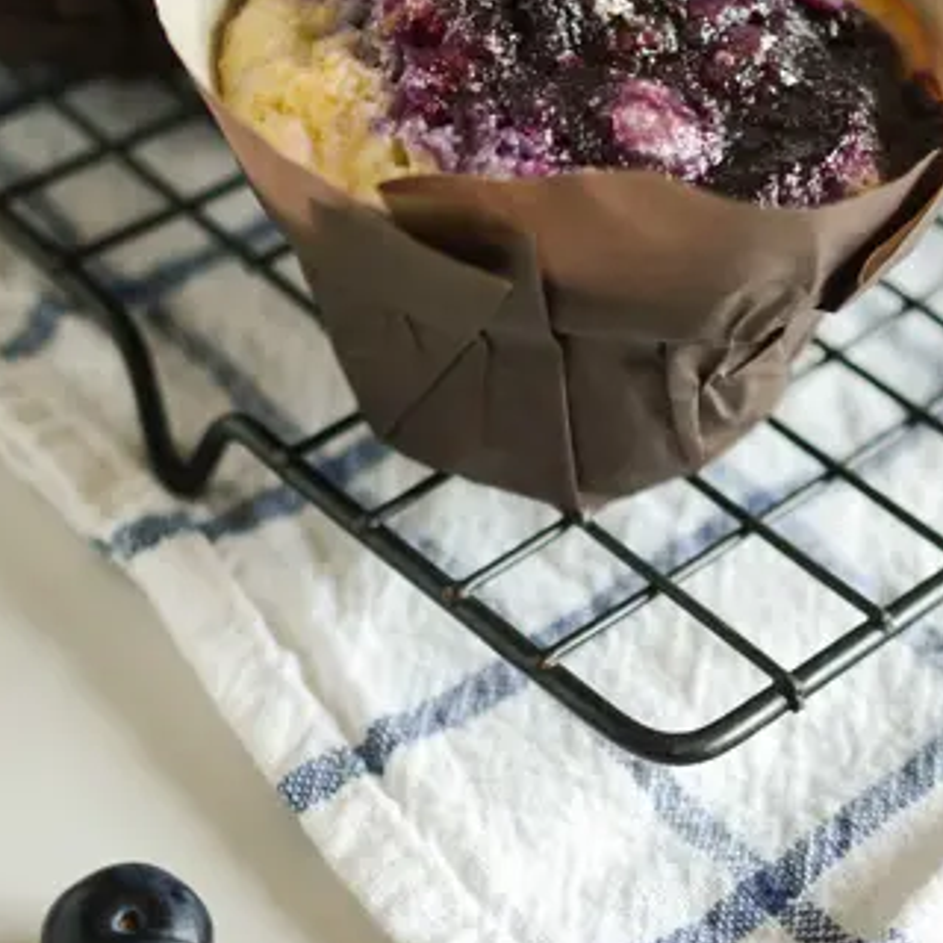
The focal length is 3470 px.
[INFO] farther target (the brown tulip paper liner near column 596, row 254, pixel column 22, row 251): Pixel column 22, row 251
[INFO] the blueberry muffin near column 582, row 42 z-depth: 36 centimeters
[INFO] est. distance pixel column 590, row 461 to the blueberry muffin near column 582, row 42: 4 centimeters
[INFO] pixel column 396, row 260 range from camera: 34 centimeters
